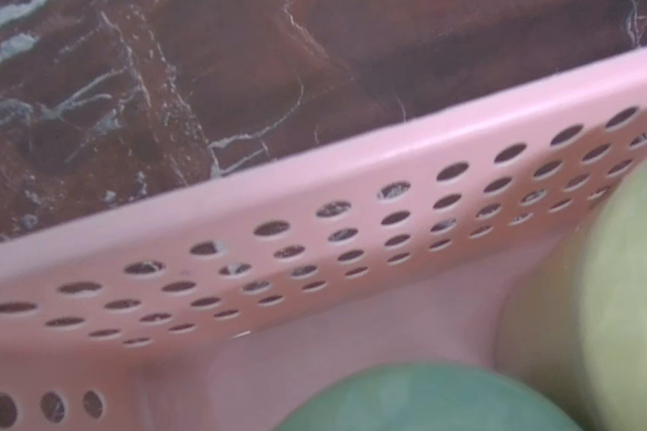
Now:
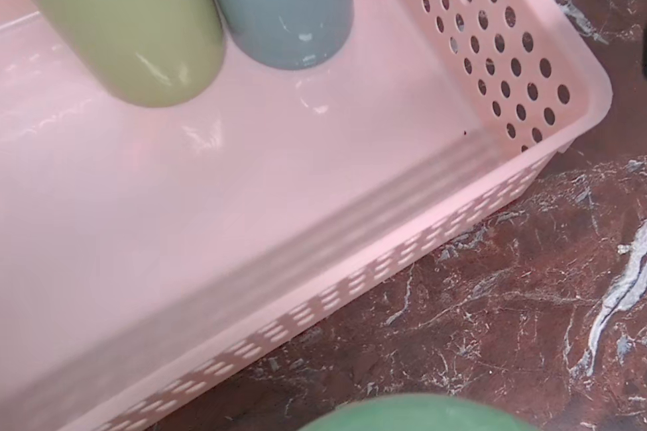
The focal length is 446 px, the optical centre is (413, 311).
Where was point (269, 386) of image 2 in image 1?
out of view
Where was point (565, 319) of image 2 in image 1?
out of view
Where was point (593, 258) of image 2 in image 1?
out of view
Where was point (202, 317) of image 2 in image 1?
out of view
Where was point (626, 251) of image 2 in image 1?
out of view
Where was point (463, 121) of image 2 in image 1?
out of view
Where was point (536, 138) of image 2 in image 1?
out of view
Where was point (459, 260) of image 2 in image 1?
out of view
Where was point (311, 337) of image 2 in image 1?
out of view
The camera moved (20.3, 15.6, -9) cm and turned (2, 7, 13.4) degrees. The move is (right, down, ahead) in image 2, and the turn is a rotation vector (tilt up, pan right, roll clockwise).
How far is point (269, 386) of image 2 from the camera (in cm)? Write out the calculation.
Match in image 1: out of view, so can't triangulate
Depth ≈ 23.6 cm
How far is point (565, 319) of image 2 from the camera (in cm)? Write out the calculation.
Match in image 1: out of view, so can't triangulate
Depth ≈ 26.0 cm
